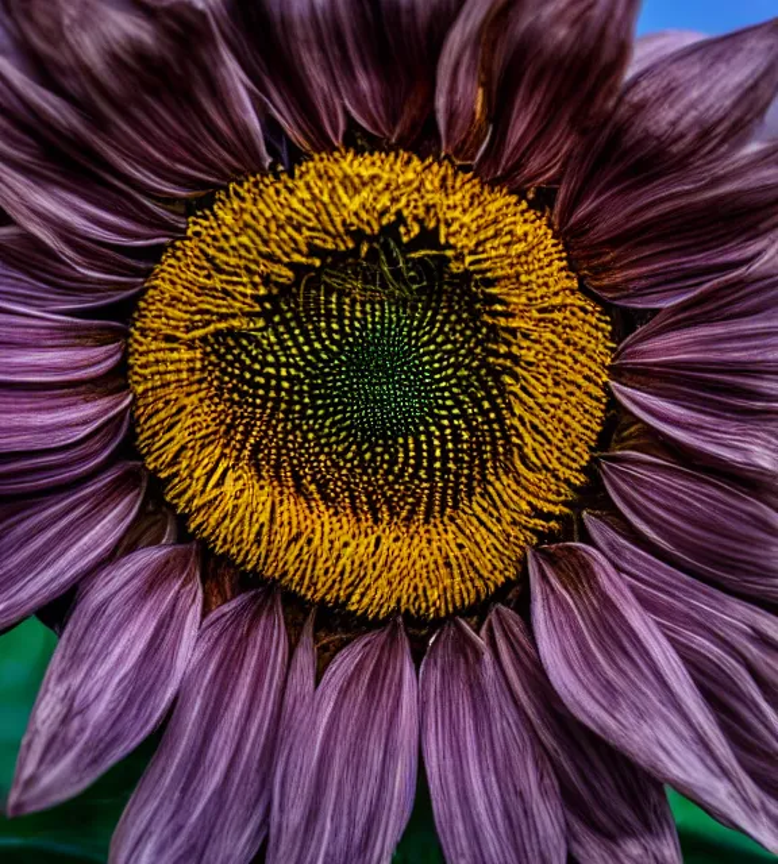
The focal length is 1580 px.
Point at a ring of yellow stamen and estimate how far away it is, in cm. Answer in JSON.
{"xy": [369, 382], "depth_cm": 38.0}
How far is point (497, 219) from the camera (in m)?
0.367
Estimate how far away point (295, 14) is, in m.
0.340
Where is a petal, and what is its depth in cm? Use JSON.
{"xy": [108, 675], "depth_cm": 36.5}
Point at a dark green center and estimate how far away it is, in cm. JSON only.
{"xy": [369, 384], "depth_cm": 38.0}
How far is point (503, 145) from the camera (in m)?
0.360
